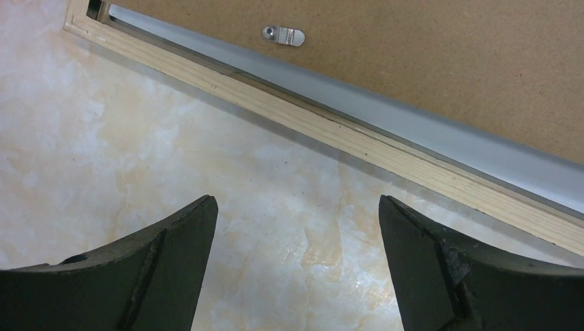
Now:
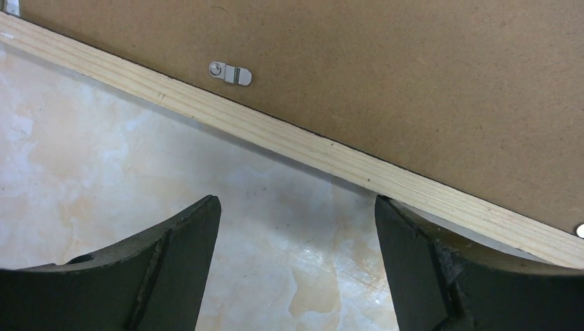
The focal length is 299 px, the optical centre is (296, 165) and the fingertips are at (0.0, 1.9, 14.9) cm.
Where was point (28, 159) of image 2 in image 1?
[97, 136]
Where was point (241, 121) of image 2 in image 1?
[272, 107]
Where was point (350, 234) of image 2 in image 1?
[352, 200]
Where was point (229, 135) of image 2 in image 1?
[263, 117]
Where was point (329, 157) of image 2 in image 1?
[337, 136]
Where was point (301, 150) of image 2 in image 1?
[317, 130]
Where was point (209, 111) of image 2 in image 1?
[248, 99]
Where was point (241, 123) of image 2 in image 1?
[272, 108]
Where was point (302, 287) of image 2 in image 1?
[312, 243]
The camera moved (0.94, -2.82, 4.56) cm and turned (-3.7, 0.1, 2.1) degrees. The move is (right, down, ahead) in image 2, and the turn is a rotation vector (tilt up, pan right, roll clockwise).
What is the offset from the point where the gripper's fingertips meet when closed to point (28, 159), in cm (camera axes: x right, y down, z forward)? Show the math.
Match in image 1: (97, 136)
Lens distortion: small
Corrected for the turn = (97, 136) rotated by (3.7, -0.1, -2.1) degrees = (93, 124)
Shift in x = 93 − 28 = 65 px
Pixels from centre = 93 − 296 = -203 px
Depth = (focal length × move right − pixels from centre × move ahead) ÷ shift = (299 × 0.94 − (-203) × 4.56) ÷ 65 = (281.06 − (-925.68)) ÷ 65 = 1206.74 ÷ 65 = 18.6 cm
Right of the camera ≈ -17.0 cm
Down from the camera ≈ -0.4 cm
Offset = (right, down, depth) − fingertips = (-17.0, -0.4, 18.6) − (0.0, 1.9, 14.9) = (-17.0, -2.3, 3.7) cm
Would the fingertips close on that exact spot? no
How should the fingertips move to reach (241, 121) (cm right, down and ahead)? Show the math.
Match in image 1: (272, 107)
Lens distortion: small
Corrected for the turn = (272, 107) rotated by (3.7, -0.1, -2.1) degrees = (269, 88)
Shift in y = 88 − 121 = -33 px
Pixels from centre = 88 − 165 = -77 px
Depth = (focal length × move down − pixels from centre × move ahead) ÷ shift = (299 × (-2.82) − (-77) × 4.56) ÷ (-33) = (-843.18 − (-351.12)) ÷ (-33) = -492.06 ÷ (-33) = 14.9 cm
Right of the camera = (x − centre x) × depth ÷ focal length = (241 − 296) × 14.9 ÷ 299 = -2.7 cm
Down from the camera = (y − centre y) × depth ÷ focal length = (121 − 165) × 14.9 ÷ 299 = -2.2 cm
Offset = (right, down, depth) − fingertips = (-2.7, -2.2, 14.9) − (0.0, 1.9, 14.9) = (-2.7, -4.1, 0.0) cm
Would the fingertips close on that exact spot? no
